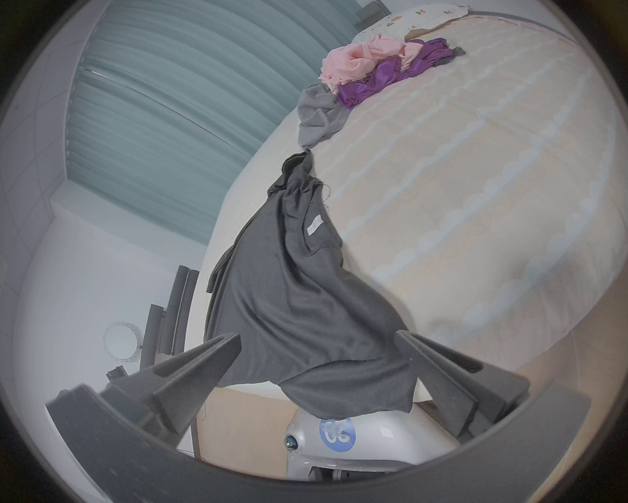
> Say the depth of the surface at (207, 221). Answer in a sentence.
From where the picture was taken, the surface at (207, 221) is about 2.069 m away.
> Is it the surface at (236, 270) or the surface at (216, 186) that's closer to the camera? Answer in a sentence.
Out of the surface at (236, 270) and the surface at (216, 186), closest to the camera is the surface at (236, 270).
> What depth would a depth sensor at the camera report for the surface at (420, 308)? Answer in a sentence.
Relative to the camera, the surface at (420, 308) sits at a depth of 0.122 m.
